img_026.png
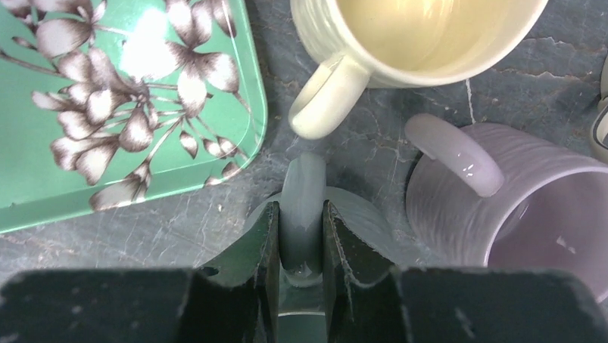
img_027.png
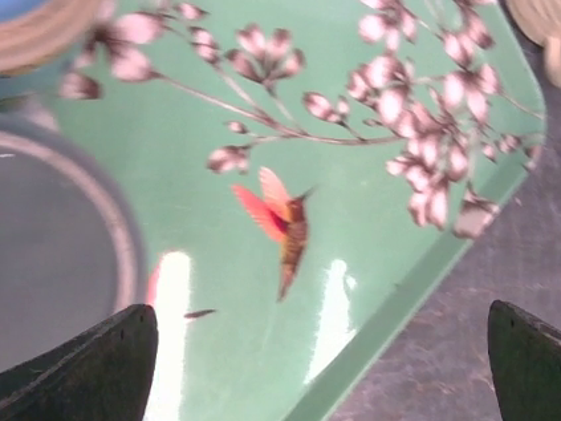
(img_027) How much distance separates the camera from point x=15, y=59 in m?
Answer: About 0.16 metres.
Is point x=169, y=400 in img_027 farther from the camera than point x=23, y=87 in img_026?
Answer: Yes.
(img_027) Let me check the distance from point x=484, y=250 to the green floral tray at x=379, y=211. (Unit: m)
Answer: About 0.10 metres.
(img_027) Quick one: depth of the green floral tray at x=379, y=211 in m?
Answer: About 0.35 metres.
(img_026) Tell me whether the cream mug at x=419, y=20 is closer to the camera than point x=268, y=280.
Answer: No.
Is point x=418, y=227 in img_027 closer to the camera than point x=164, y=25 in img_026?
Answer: No.
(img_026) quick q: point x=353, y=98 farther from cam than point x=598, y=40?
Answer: No.
